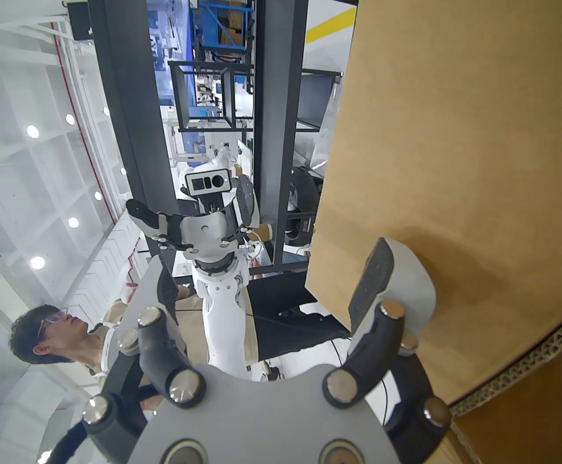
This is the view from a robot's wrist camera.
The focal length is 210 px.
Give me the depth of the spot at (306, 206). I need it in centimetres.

approx. 142.3 centimetres

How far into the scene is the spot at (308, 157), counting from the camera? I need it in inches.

approx. 69.0 inches

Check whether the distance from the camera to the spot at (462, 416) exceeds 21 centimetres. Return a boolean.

false

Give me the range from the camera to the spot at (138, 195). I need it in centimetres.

approx. 46.8 centimetres

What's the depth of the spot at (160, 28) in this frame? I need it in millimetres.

approx. 2424 millimetres

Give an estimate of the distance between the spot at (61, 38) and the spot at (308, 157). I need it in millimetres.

approx. 4362 millimetres

